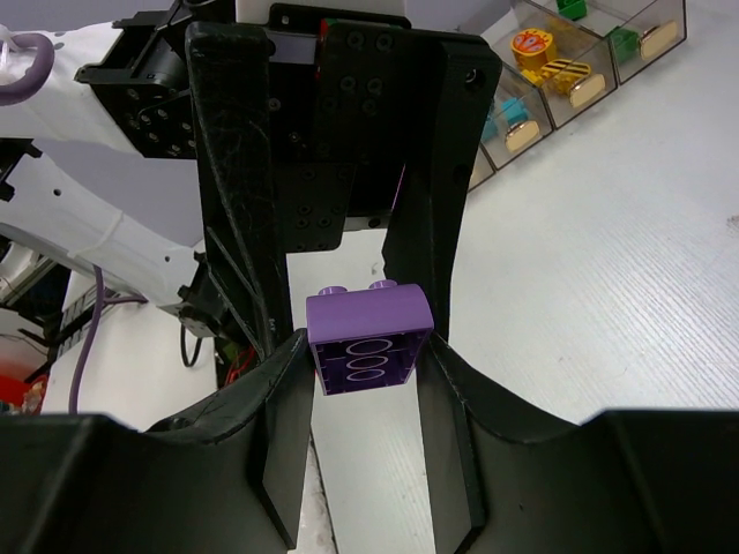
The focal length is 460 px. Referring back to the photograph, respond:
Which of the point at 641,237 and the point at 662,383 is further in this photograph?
the point at 641,237

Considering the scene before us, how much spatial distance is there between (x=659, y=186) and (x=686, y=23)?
0.664 feet

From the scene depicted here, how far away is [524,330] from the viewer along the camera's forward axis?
0.417 m

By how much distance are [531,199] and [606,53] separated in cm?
16.4

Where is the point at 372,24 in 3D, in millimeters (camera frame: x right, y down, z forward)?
(2, -81, 147)

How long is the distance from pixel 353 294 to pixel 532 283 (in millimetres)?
355

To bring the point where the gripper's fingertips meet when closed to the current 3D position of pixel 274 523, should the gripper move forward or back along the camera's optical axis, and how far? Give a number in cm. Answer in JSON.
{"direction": "back", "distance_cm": 6.0}

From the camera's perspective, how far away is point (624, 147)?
17.86 inches

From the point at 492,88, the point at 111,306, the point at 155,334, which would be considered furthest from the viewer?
the point at 111,306

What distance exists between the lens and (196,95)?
128mm

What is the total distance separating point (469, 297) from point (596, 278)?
0.120 meters

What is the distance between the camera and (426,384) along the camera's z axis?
4.77 inches

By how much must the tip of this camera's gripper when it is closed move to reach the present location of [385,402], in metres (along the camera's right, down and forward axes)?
(0.020, 0.109, 0.314)

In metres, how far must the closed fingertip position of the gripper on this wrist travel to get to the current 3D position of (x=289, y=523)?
0.061

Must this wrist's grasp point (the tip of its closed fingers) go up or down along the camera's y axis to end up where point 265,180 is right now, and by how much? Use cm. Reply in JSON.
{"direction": "up", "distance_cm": 5.1}

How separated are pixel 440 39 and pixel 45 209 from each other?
39.9cm

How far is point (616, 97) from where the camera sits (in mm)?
490

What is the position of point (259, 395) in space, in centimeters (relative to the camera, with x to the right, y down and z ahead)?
(-2.1, 2.4, 9.0)

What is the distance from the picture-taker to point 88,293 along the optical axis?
1019 mm

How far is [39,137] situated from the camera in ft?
0.976

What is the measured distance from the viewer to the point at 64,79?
0.258 m

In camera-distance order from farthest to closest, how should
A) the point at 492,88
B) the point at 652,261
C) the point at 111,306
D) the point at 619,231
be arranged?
the point at 111,306
the point at 619,231
the point at 652,261
the point at 492,88

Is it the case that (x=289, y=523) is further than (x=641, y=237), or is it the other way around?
(x=641, y=237)

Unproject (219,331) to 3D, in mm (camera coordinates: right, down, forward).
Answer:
(-176, 69, 550)

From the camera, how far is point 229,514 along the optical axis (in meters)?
0.065

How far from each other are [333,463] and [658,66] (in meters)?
0.539

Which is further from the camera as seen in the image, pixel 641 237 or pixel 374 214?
pixel 641 237
